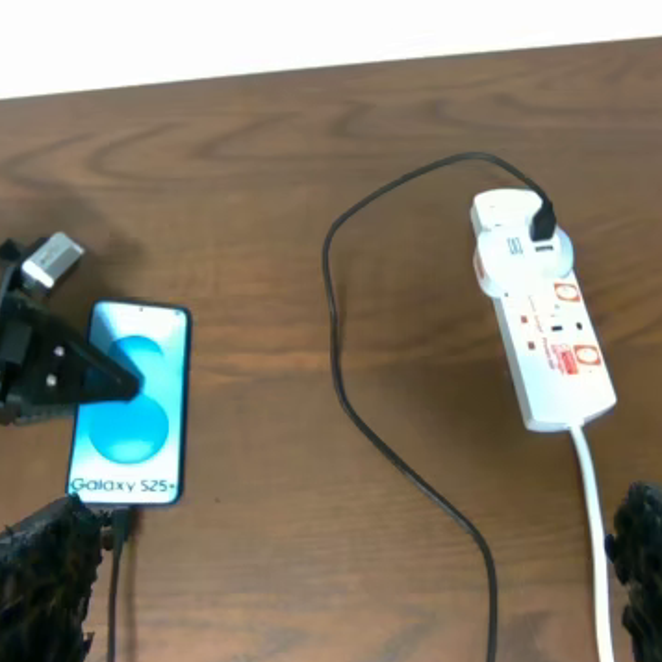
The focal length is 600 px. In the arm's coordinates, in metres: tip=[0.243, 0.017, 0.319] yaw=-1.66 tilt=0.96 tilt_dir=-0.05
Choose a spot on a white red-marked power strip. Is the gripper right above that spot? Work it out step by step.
White red-marked power strip: at (551, 334)
Where the gripper would land: (370, 649)
Error right in the image ≈ 0.136 m
Error up in the image ≈ 0.204 m
Image right, in the arm's axes = (cos(yaw), sin(yaw)) = (cos(-1.66), sin(-1.66)) = (-0.089, -0.996)
Image up, in the arm's axes = (-sin(yaw), cos(yaw)) = (0.996, -0.089)
Move = error right * image right + error up * image up = 0.136 * (-0.089, -0.996) + 0.204 * (0.996, -0.089) = (0.191, -0.154) m
New position = tip + move = (0.243, 0.017) + (0.191, -0.154) = (0.434, -0.137) m
Length of the move = sqrt(0.191^2 + (-0.154)^2) = 0.245 m
Lined up (within 0.02 m)? 0.245 >= 0.02, so no
